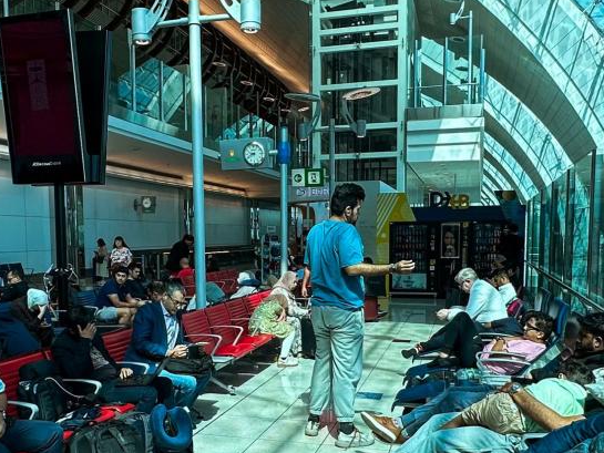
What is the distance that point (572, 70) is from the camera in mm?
22200

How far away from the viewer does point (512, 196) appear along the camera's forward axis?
3007cm

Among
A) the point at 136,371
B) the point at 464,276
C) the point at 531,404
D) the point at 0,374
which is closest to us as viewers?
the point at 531,404

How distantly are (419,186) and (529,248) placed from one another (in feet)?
34.6

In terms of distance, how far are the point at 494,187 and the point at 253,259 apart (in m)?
44.7

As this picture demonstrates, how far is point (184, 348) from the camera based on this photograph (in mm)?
5804

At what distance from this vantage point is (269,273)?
2393cm

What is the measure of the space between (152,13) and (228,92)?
19.9 m

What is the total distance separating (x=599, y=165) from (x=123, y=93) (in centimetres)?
1363

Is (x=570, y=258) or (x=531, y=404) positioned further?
(x=570, y=258)

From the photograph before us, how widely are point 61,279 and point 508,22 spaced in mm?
20662

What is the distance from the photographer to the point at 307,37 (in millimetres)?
40540

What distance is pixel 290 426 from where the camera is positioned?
5611 mm

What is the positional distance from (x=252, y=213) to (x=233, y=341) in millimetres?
34043

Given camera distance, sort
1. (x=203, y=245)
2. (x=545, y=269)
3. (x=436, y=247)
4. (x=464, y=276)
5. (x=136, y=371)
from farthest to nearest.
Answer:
(x=436, y=247) → (x=545, y=269) → (x=464, y=276) → (x=203, y=245) → (x=136, y=371)

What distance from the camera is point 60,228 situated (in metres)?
6.24

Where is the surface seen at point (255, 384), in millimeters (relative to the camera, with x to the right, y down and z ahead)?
(-549, 1847, 7366)

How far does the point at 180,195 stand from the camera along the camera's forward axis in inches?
1211

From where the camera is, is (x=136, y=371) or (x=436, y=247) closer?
(x=136, y=371)

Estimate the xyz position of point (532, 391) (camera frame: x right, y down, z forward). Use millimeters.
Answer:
(1340, 974, 3799)

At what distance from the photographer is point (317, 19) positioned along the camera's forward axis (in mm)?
28005

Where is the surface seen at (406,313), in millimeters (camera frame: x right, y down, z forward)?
(2300, 1995, 14569)

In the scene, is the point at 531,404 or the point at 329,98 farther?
the point at 329,98
